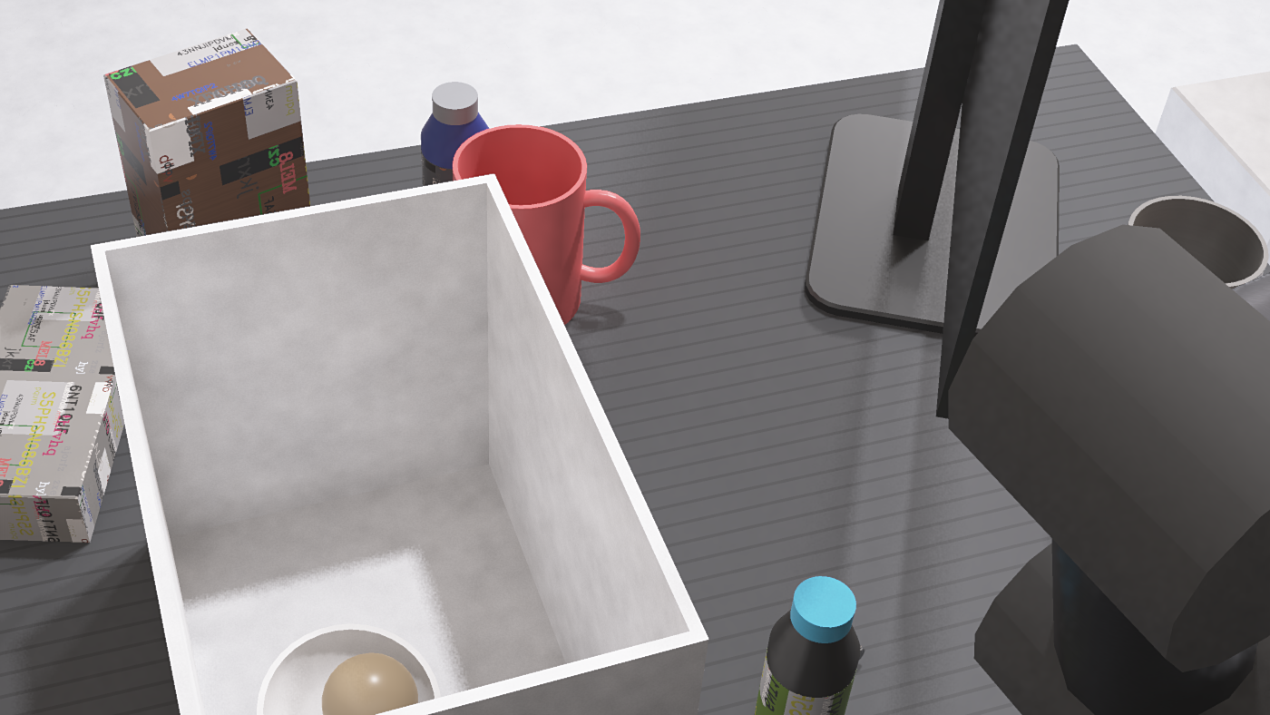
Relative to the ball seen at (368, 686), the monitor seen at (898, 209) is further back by 353 mm.
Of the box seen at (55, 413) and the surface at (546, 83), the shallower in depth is the box seen at (55, 413).
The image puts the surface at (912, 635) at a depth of 925 mm.
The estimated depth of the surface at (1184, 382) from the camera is 511 mm.
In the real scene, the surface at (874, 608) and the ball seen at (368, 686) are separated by 304 mm, point to point.
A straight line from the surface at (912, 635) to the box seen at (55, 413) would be 505 mm long.
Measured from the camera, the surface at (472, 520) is 961 mm away.
